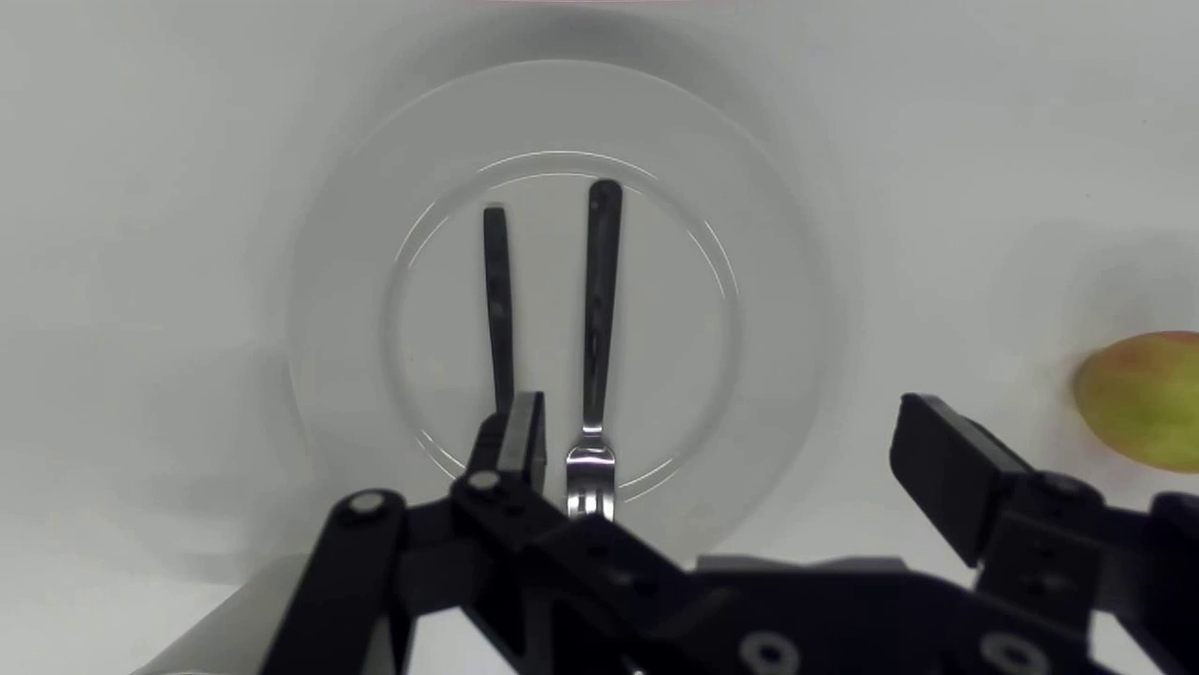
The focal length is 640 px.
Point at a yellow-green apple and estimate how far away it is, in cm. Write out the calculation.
Pixel: (1147, 404)
Edges: (1134, 337), (1134, 460)
Size in the image = 460 - 337 = 123 px
Physical size ~ 6.1 cm
Distance from the camera = focal length * physical size / size in the image = 640 * 6.1 / 123 = 31.7 cm
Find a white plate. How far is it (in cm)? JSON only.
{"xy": [552, 301], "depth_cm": 31.7}
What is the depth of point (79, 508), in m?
0.333
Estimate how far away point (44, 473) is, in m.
0.329
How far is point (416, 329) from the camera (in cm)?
31.6
